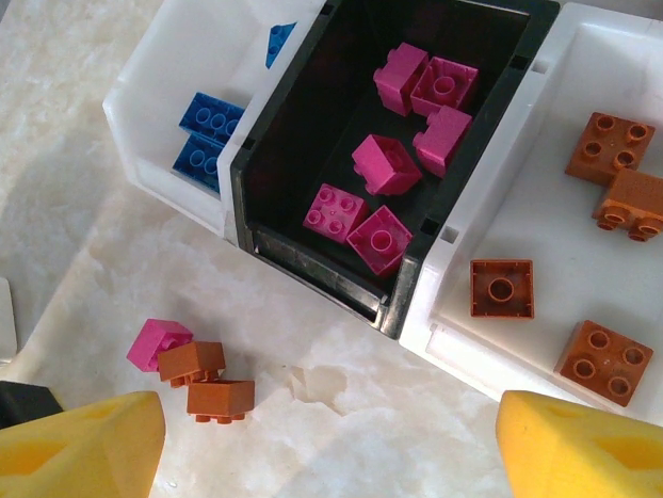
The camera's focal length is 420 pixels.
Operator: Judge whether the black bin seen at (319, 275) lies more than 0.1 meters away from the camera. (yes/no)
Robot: Yes
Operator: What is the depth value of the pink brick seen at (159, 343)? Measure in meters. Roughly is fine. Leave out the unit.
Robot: 0.28
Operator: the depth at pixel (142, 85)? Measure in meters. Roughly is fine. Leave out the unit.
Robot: 0.29
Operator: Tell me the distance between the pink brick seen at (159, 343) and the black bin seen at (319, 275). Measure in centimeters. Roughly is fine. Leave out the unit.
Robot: 12
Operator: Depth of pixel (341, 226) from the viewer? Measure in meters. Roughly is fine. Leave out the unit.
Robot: 0.26
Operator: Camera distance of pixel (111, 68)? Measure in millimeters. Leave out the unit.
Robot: 410
